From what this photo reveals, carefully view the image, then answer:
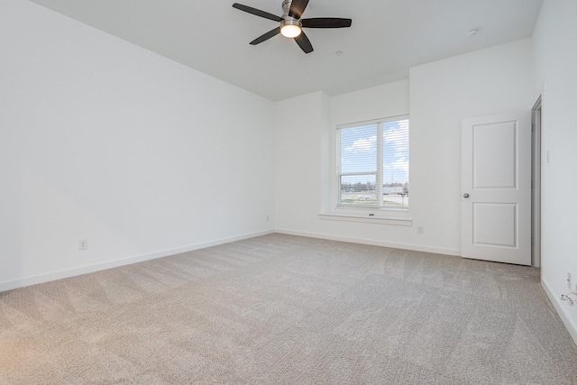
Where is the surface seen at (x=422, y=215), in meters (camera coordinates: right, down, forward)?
(2.12, 0.36, 4.22)

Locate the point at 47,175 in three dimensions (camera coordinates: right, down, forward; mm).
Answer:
(-2598, -185, 2867)

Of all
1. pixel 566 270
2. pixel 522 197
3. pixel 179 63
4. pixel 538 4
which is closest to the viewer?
pixel 566 270

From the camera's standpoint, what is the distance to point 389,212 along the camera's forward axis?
16.0ft

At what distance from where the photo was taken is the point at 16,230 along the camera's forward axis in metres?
2.68

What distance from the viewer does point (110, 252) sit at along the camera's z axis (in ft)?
11.0

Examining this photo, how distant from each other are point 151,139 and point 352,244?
143 inches

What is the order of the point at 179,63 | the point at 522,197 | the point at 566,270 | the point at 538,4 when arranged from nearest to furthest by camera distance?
the point at 566,270, the point at 538,4, the point at 522,197, the point at 179,63

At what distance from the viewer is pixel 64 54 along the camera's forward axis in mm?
2984

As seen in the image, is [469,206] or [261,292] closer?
[261,292]

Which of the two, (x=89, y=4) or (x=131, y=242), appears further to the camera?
(x=131, y=242)

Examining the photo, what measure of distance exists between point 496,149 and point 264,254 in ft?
11.5

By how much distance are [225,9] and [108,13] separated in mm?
1308

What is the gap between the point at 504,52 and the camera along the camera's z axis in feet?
11.7

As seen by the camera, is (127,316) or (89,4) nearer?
(127,316)

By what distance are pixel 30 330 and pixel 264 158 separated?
439 cm

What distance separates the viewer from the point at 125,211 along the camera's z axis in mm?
3510

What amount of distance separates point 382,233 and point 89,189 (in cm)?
429

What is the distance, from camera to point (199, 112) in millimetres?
4414

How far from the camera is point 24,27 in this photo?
8.94ft

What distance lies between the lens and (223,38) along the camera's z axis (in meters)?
3.42

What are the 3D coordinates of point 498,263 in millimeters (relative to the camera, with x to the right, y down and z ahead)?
(2759, 937, 3504)

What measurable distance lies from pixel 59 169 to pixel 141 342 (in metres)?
2.33
